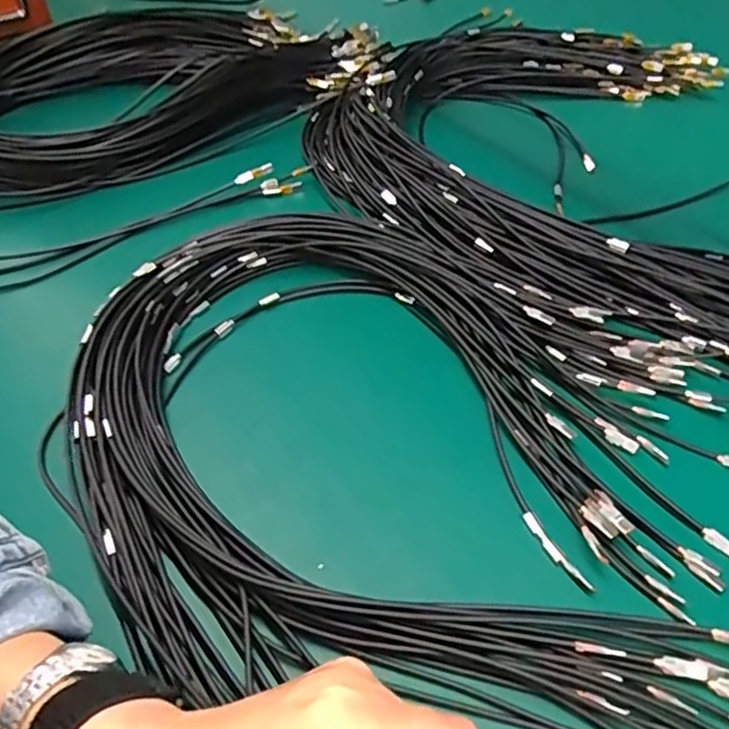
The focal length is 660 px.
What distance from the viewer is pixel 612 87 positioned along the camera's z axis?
0.780m

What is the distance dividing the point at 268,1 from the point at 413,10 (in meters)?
0.220

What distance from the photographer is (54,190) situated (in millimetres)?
649

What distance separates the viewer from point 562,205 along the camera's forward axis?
0.633 m

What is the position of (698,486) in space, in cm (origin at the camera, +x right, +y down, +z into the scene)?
(21.6, 7.9, 42.1)

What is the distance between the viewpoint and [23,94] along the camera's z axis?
2.552 ft

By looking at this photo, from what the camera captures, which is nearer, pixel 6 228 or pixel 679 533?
pixel 679 533

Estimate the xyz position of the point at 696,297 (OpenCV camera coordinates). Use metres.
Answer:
(0.266, -0.054, 0.521)

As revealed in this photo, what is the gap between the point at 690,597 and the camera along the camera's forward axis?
369mm

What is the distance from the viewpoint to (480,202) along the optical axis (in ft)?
1.903

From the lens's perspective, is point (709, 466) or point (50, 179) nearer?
point (709, 466)

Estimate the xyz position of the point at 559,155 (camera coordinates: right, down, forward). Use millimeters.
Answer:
(205, -219, 687)

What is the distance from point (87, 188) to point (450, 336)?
40.3cm

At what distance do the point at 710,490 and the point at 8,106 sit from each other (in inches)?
32.44

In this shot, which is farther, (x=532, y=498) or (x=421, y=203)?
(x=421, y=203)

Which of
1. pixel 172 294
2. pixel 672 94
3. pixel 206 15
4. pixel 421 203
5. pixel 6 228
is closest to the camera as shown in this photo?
pixel 172 294

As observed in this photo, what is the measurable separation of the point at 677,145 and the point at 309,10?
1.901ft

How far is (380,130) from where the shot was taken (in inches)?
26.31

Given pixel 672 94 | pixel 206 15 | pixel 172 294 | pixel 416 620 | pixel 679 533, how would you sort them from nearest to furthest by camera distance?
1. pixel 416 620
2. pixel 679 533
3. pixel 172 294
4. pixel 672 94
5. pixel 206 15

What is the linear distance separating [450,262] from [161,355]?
9.37 inches

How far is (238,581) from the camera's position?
35.8 centimetres

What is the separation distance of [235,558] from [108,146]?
1.523 ft

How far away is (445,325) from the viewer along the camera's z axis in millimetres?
522
